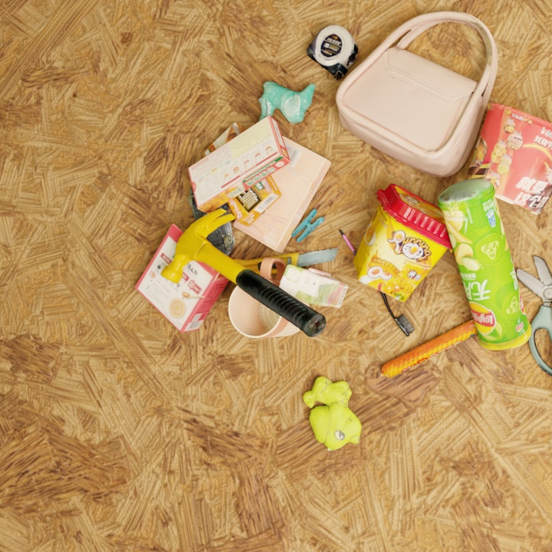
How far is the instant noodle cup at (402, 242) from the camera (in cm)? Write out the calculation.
Opposite edges: (423, 199), (379, 291)
Real span parallel to the image plane: about 13.8 cm
Span in the image = sqrt((423 - 379)^2 + (291 - 199)^2) = 102 px
Focal length: about 700 px
Distance from the camera = focal length * real span / span in the image = 700 * 13.8 / 102 = 94.7 cm
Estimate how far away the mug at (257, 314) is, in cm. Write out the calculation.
Opposite edges: (264, 257), (264, 338)
Real span parallel to the image plane: about 11.6 cm
Span in the image = 338 - 257 = 81 px
Distance from the camera = focal length * real span / span in the image = 700 * 11.6 / 81 = 100.2 cm
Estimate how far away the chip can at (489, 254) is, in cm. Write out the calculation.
Opposite edges: (461, 180), (512, 348)
Real span parallel to the image plane: about 22.2 cm
Span in the image = sqrt((512 - 461)^2 + (348 - 180)^2) = 176 px
Distance from the camera = focal length * real span / span in the image = 700 * 22.2 / 176 = 88.3 cm
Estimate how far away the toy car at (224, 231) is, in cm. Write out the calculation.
Opposite edges: (189, 189), (229, 254)
Real span parallel to the image plane: about 11.8 cm
Span in the image = sqrt((229 - 189)^2 + (254 - 189)^2) = 76 px
Distance from the camera = focal length * real span / span in the image = 700 * 11.8 / 76 = 108.7 cm
